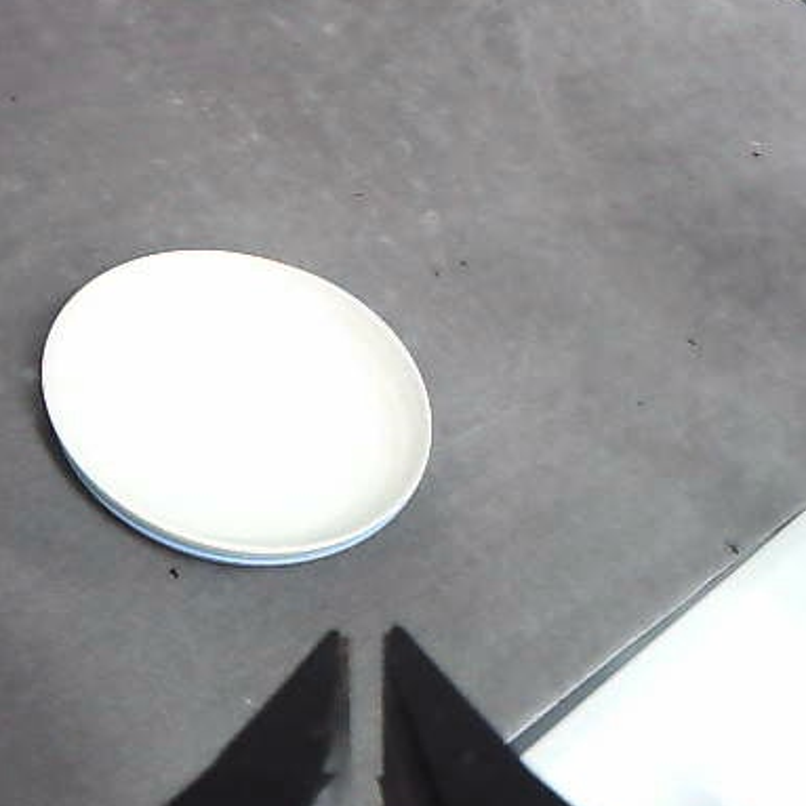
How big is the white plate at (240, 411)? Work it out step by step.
Actual span: about 20.3 cm
Edges: (47, 407), (428, 407)
Apparent span = 428 - 47 = 381 px
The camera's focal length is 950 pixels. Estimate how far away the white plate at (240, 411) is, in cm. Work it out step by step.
Distance = focal length * actual span / apparent span = 950 * 20.3 / 381 = 50.6 cm
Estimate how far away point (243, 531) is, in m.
0.472
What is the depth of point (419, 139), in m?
0.708
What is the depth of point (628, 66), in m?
0.850
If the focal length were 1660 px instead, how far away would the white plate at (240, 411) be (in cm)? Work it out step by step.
Distance = focal length * actual span / apparent span = 1660 * 20.3 / 381 = 88.4 cm
